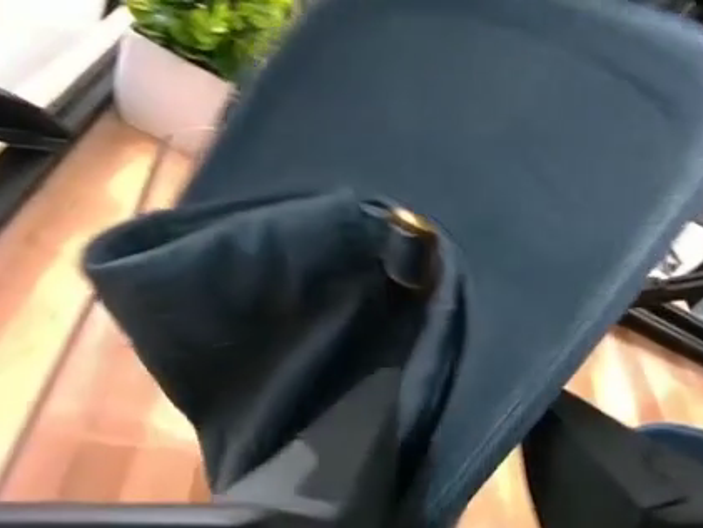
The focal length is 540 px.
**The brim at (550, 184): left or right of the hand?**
right

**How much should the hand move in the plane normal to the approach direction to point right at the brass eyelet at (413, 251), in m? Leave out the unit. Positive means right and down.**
(-0.011, -0.027)

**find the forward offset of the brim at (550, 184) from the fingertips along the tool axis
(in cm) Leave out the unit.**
0.9

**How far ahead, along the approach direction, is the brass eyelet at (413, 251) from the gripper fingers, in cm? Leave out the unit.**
1.4

